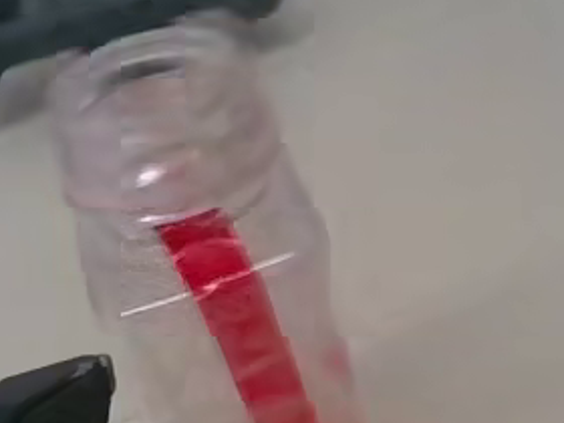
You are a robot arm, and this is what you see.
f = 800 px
estimated depth of pixel [194, 274] (cm): 13.7
depth of pixel [172, 256] (cm): 13.8
pixel [194, 274] / pixel [29, 385] distance (cm): 5.4
pixel [289, 391] depth estimate (cm): 15.3
pixel [29, 385] range from camera (cm): 8.5
3D distance between pixel [289, 391] and pixel [172, 256] (cm): 3.7
